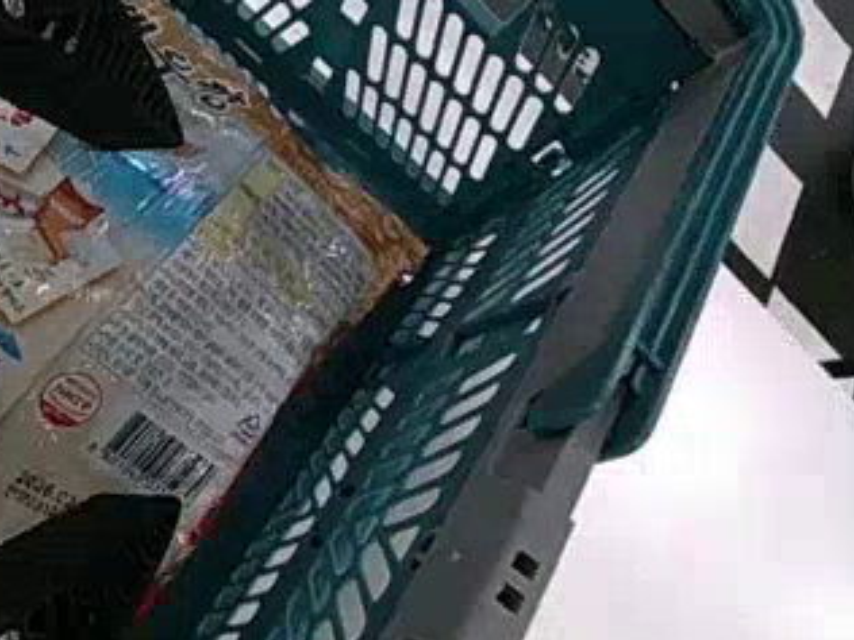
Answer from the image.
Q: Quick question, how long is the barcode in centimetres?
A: 2.8 centimeters.
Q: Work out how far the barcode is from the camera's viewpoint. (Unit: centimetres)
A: 16.5 centimeters.
